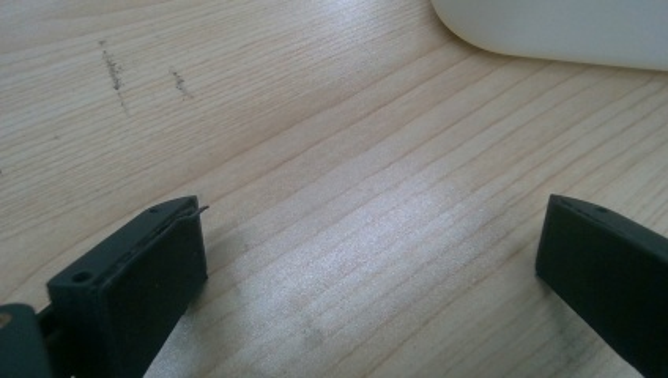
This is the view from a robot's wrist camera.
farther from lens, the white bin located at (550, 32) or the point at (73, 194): The white bin located at (550, 32).
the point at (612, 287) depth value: 7 cm.
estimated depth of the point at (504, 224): 10 cm.
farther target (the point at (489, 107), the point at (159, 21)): The point at (159, 21).
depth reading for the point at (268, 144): 11 cm.
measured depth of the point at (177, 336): 9 cm.
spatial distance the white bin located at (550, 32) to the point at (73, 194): 18 cm.
